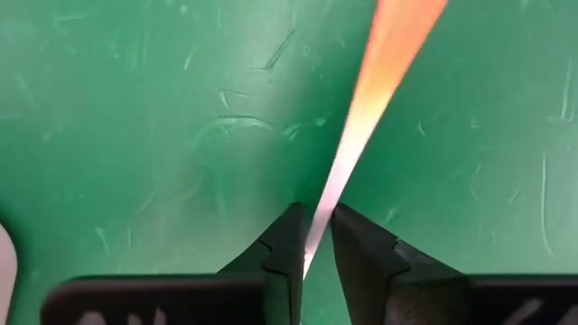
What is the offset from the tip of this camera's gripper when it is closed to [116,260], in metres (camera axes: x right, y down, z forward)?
(-0.082, 0.020, 0.010)

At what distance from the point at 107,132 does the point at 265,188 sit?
62mm

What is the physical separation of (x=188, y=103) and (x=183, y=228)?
48 mm

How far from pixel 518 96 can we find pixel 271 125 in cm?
8.0

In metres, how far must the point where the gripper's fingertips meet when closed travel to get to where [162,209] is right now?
0.06

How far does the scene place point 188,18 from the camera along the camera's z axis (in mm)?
95

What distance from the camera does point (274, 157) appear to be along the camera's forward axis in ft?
0.34

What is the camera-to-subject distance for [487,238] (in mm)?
103

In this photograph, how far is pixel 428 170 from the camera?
99 mm

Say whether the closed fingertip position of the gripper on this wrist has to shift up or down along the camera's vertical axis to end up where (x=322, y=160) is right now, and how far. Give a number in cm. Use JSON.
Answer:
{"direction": "up", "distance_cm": 2.1}

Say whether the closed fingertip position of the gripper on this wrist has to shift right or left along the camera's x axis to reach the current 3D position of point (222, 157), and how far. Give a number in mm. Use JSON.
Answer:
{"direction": "left", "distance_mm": 35}

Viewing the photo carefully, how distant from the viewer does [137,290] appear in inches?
1.38

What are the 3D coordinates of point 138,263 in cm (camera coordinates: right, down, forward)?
(-6.3, 4.0, 11.9)

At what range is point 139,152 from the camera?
0.11 meters

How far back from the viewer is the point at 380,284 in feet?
0.21

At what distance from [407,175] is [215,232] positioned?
74 mm

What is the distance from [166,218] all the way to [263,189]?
4.0cm

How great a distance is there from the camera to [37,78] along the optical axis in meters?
0.10

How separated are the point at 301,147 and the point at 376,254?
0.05 meters

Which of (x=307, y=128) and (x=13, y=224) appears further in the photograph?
(x=13, y=224)

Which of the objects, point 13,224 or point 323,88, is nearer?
point 323,88

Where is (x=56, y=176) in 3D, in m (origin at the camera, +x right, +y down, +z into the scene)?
(-0.092, 0.004, 0.113)

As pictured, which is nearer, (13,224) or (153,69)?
(153,69)

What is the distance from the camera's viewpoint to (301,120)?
99mm

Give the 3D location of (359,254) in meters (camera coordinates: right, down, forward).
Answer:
(0.017, 0.023, 0.075)
